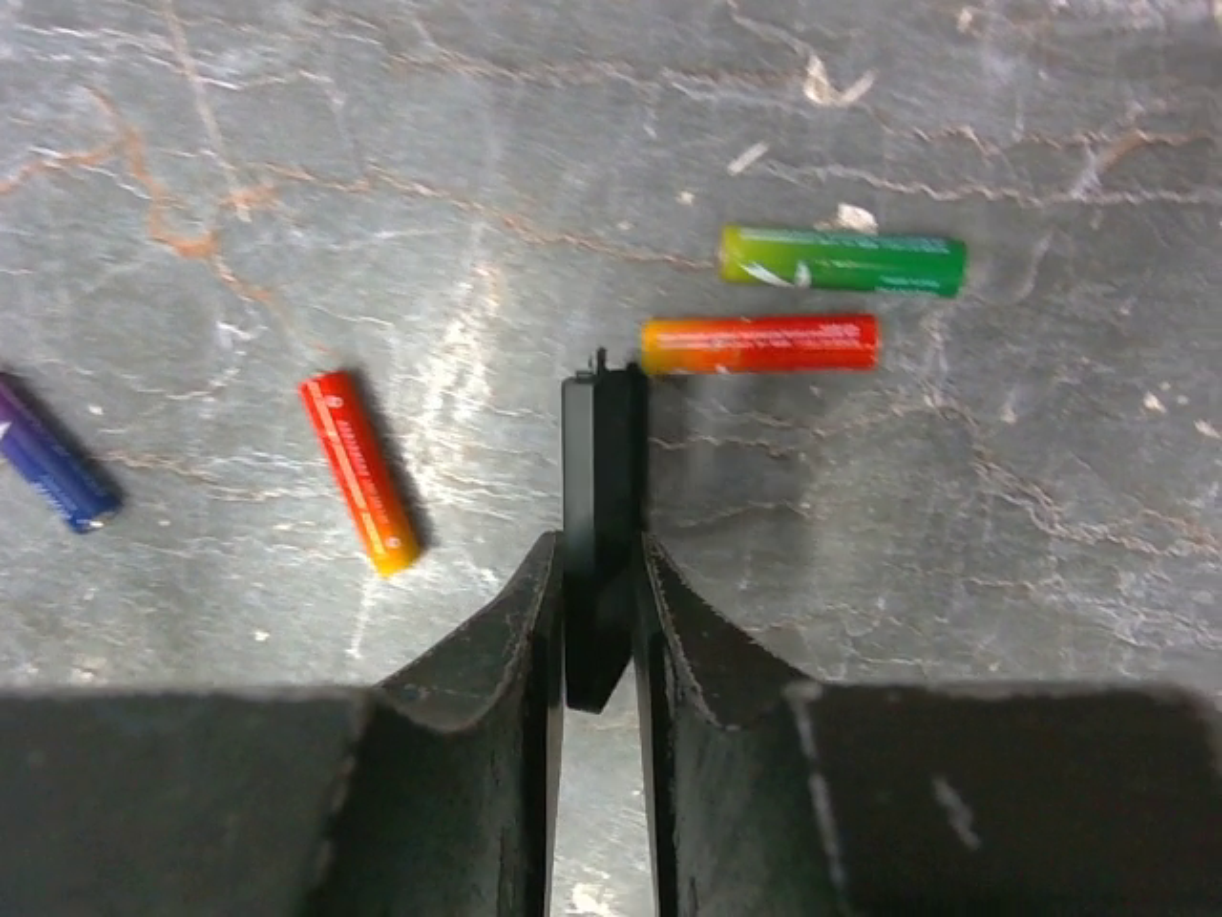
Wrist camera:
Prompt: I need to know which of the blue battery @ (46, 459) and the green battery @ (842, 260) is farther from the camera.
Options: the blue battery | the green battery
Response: the blue battery

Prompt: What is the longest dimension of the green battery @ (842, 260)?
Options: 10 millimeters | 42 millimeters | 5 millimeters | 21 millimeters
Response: 42 millimeters

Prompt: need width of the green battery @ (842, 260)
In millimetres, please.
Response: 10 millimeters.

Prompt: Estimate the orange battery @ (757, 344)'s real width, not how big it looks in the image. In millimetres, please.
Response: 10 millimeters.

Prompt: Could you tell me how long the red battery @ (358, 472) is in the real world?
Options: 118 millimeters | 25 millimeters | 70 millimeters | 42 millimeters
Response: 42 millimeters

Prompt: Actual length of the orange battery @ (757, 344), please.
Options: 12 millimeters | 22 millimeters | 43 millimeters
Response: 43 millimeters

